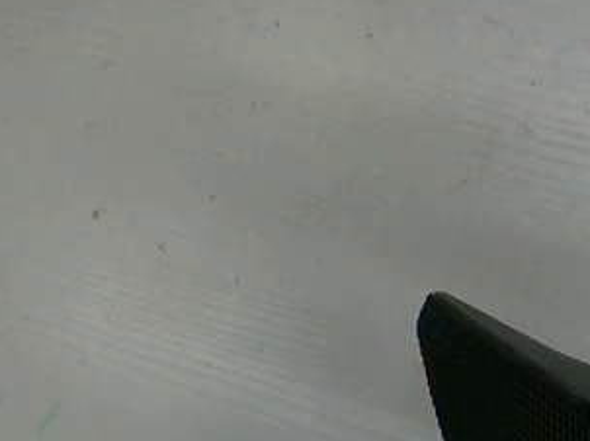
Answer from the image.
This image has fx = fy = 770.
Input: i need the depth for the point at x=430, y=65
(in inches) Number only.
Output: 10.1
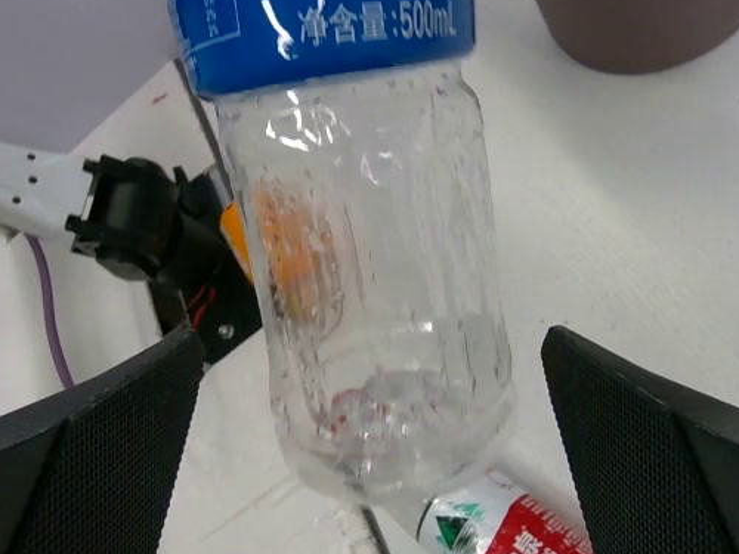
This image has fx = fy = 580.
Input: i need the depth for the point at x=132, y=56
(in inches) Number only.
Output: 26.8
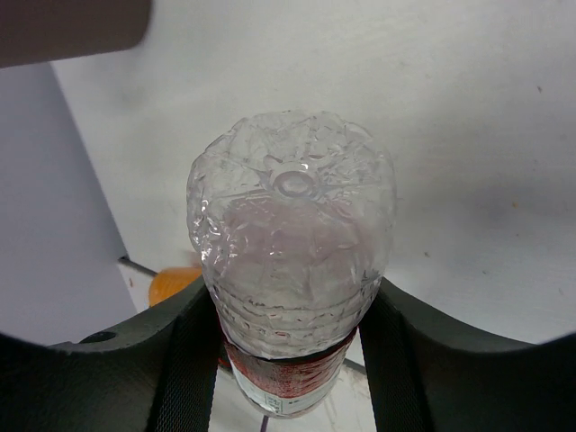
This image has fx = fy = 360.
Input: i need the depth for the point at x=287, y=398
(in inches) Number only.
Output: 5.1
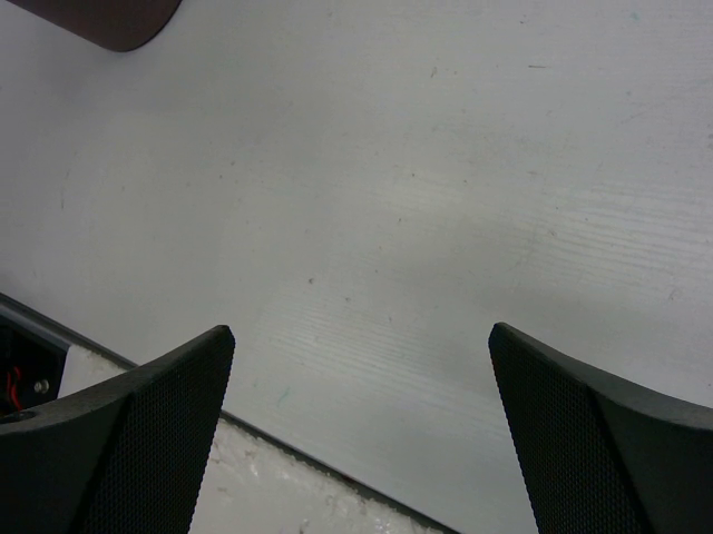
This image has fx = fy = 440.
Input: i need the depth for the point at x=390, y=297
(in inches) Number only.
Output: 11.0
